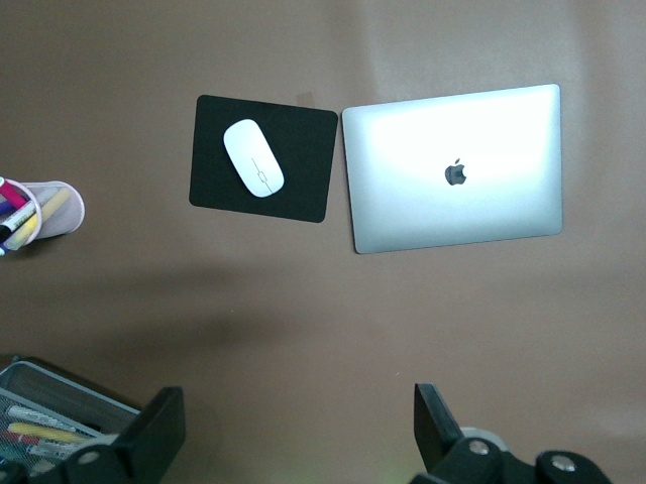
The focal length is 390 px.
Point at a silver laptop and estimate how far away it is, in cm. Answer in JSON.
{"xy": [449, 170], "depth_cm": 55.9}
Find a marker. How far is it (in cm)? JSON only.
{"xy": [7, 191], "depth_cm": 50.1}
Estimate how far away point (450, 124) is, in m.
0.549
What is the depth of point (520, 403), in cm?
61.8
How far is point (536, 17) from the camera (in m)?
0.526
